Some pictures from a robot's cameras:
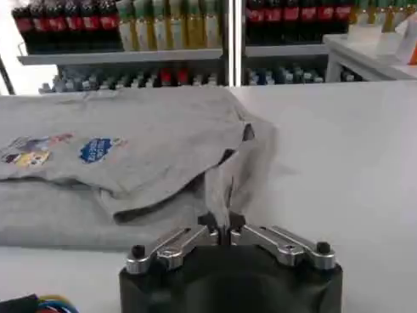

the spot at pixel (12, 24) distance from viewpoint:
1.787 m
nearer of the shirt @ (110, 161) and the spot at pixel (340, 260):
The spot at pixel (340, 260)
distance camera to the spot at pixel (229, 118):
0.386 m
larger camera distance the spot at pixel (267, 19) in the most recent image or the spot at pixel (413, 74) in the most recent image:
The spot at pixel (267, 19) in the most recent image
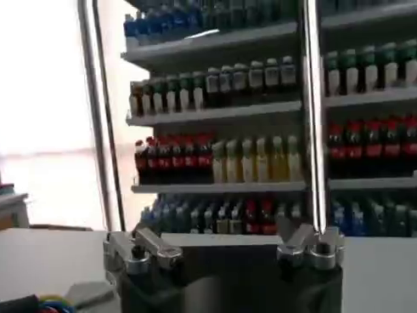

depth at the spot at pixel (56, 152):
2.470 m
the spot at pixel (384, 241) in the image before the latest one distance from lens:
0.210 m
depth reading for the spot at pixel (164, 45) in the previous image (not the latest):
1.212 m
